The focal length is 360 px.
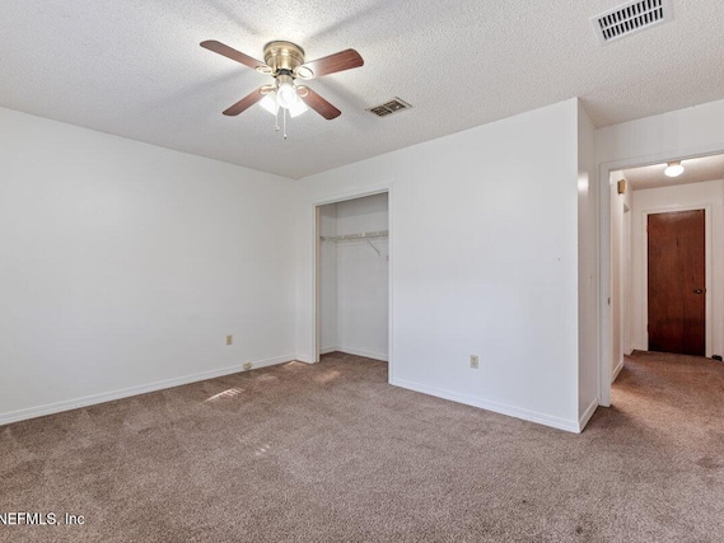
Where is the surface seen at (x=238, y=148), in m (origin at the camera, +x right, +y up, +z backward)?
(-1.28, 1.28, -3.74)

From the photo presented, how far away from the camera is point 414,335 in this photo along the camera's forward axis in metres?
3.73

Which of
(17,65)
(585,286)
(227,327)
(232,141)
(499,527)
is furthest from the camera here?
(227,327)

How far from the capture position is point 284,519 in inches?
69.1

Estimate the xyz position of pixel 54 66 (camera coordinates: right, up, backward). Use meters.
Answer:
(-1.94, 1.29, -2.23)

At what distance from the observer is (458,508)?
1859 millimetres

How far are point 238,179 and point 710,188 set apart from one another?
643 cm

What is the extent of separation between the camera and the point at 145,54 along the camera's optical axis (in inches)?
83.3

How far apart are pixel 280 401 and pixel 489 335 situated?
1.98m

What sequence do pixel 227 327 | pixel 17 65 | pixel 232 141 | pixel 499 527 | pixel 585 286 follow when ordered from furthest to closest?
pixel 227 327 > pixel 232 141 > pixel 585 286 > pixel 17 65 > pixel 499 527

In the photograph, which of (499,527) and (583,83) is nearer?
(499,527)

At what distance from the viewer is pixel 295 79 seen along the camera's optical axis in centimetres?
233

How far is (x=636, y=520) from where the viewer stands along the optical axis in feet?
5.90

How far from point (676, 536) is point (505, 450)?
89 cm

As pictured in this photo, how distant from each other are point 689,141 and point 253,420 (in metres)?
4.08

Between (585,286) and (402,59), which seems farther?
(585,286)

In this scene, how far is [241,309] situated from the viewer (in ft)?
14.3

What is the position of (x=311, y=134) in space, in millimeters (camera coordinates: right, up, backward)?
(-477, 1276, -3370)

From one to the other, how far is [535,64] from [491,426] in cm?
254

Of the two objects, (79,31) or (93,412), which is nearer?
(79,31)

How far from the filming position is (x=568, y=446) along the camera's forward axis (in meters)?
2.52

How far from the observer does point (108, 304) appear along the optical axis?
3.33m

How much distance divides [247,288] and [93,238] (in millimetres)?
1660
